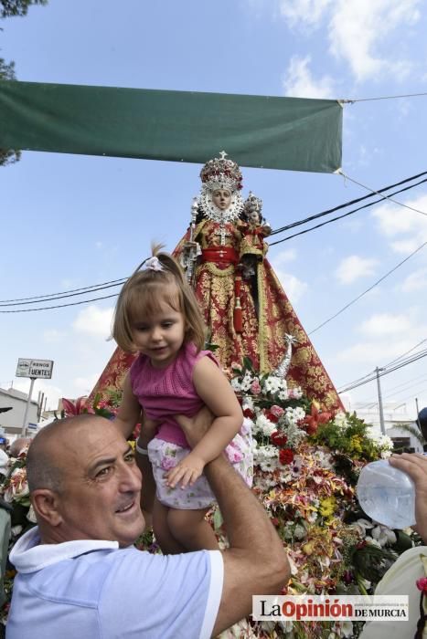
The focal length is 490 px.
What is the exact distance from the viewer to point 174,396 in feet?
6.59

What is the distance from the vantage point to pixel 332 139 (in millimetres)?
5301

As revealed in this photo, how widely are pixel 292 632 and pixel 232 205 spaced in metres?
3.80

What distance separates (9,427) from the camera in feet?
102

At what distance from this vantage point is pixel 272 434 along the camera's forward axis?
10.2 feet

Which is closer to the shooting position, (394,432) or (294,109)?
(294,109)

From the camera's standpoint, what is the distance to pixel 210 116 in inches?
214

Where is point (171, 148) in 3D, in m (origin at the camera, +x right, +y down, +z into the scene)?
(-0.46, -1.89, 5.36)

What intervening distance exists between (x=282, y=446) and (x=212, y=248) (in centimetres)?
234

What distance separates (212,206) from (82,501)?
4.10 metres

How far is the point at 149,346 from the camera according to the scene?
6.73ft

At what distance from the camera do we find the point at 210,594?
109 cm

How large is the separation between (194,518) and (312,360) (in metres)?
2.58

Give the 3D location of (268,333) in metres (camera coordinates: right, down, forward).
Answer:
(0.51, 0.13, 4.52)

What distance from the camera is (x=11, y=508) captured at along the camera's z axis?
2570 millimetres

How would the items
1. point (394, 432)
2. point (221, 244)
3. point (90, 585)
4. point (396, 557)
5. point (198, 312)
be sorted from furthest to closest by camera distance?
point (394, 432), point (221, 244), point (396, 557), point (198, 312), point (90, 585)

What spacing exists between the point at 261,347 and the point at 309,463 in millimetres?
1625

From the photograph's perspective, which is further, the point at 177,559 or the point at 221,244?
the point at 221,244

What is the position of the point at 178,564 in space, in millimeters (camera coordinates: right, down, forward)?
(-81, 574, 1136)

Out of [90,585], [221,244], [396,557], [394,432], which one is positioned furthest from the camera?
[394,432]

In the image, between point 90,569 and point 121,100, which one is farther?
point 121,100

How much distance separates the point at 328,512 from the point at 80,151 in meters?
4.45

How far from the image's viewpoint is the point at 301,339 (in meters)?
4.45
